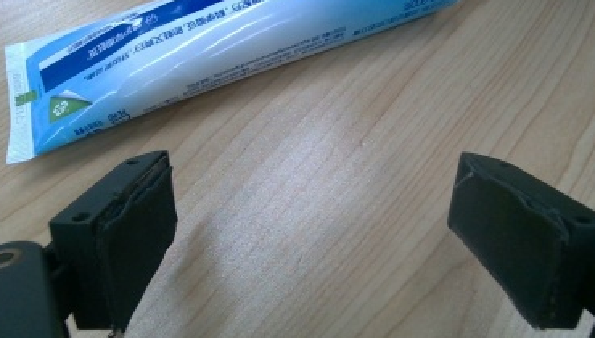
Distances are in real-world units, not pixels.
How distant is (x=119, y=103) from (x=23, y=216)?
0.052m

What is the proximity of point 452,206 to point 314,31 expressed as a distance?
0.083 m

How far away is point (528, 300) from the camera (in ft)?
0.240

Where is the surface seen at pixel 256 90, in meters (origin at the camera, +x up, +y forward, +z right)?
(0.032, 0.146, -0.017)

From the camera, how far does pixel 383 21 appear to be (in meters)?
0.147

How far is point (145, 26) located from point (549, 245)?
0.137 metres

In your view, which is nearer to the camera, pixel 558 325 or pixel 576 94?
pixel 558 325

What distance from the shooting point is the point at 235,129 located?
137mm

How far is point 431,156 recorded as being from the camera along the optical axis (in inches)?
5.30

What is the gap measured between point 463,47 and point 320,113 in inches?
2.98

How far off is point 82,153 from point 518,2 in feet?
0.686

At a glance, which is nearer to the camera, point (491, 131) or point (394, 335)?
point (394, 335)

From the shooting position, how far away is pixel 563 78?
15.3 cm

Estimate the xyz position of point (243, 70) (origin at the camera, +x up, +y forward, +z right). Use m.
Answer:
(0.038, 0.135, -0.021)

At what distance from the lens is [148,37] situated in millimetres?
125

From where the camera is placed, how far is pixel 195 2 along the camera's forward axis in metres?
0.129

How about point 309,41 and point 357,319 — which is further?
point 309,41

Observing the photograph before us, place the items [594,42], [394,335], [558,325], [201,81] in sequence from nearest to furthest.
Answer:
[558,325], [394,335], [201,81], [594,42]

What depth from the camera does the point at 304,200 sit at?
0.125 m

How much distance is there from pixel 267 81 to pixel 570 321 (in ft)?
0.404

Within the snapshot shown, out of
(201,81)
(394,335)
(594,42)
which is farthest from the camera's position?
(594,42)

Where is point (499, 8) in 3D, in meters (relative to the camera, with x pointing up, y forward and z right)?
(0.078, 0.171, 0.098)

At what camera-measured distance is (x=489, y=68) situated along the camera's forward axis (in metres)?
0.155
